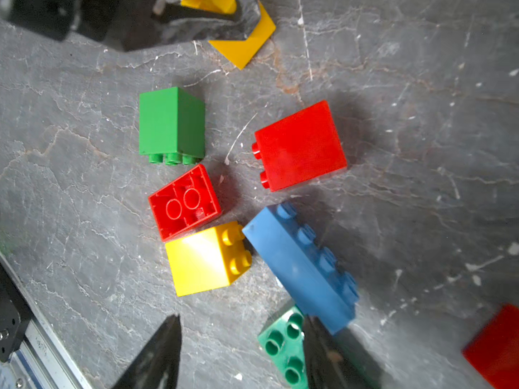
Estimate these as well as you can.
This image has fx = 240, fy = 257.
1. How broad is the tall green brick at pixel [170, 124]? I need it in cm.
4.3 cm
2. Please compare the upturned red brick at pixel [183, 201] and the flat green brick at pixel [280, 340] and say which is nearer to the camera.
the flat green brick
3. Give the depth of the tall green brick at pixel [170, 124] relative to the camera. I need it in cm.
15.0 cm
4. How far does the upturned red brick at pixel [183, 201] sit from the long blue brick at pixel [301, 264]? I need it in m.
0.086 m
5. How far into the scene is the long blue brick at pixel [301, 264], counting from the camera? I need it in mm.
118 mm
